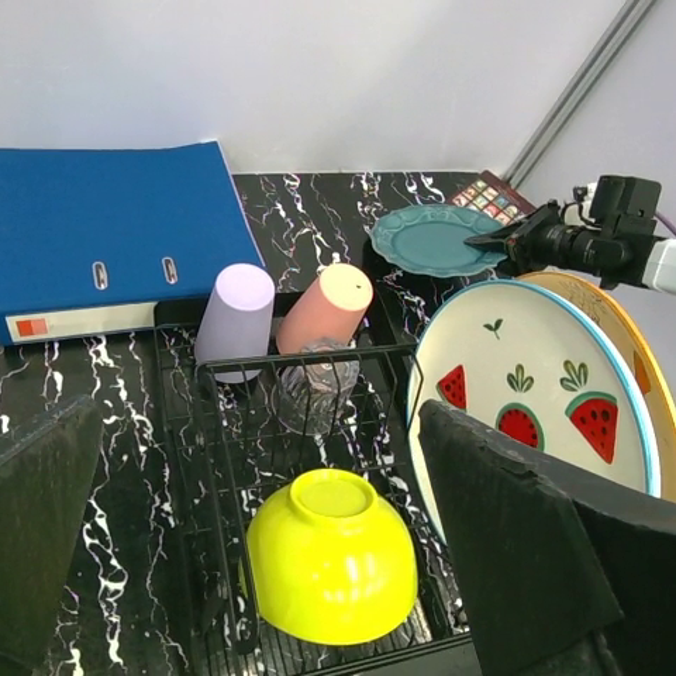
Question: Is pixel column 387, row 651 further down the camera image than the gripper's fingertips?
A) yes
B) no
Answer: A

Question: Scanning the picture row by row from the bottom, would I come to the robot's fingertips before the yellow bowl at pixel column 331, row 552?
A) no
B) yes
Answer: A

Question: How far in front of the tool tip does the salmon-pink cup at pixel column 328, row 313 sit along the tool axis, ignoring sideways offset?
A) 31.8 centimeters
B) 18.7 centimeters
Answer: A

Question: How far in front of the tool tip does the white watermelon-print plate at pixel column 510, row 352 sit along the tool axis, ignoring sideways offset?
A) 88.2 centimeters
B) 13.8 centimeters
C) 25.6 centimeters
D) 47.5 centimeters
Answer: B

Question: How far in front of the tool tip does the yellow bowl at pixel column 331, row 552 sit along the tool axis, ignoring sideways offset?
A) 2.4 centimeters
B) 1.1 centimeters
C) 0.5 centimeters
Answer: A

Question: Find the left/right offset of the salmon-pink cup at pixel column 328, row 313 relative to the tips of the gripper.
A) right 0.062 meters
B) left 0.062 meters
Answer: A

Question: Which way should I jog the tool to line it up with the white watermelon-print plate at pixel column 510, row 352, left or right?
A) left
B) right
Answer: B

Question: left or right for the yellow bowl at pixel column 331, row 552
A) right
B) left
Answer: A

